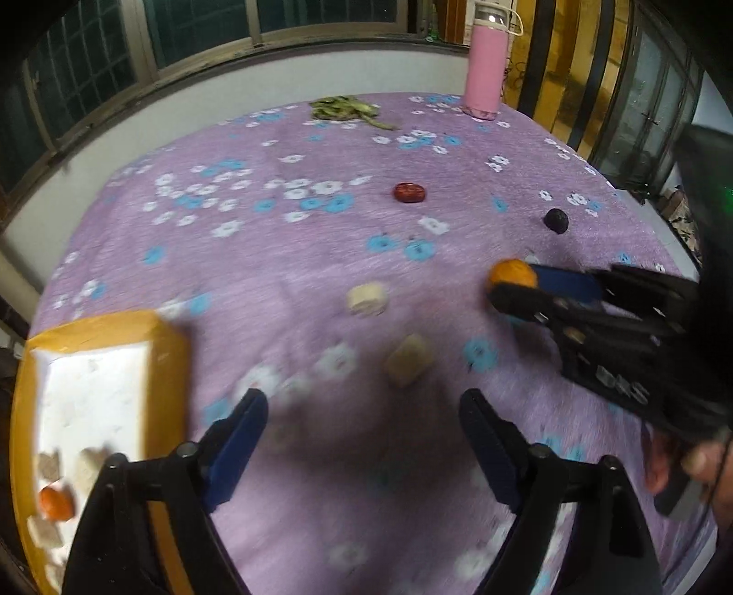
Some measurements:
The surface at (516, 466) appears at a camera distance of 63 mm.
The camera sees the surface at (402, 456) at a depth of 132 mm.
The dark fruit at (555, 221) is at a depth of 211 mm.
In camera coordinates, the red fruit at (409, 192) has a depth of 224 mm.
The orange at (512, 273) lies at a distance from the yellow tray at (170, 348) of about 202 mm.
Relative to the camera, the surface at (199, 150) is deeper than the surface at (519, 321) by 155 mm.
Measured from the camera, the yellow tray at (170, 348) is 138 mm away.
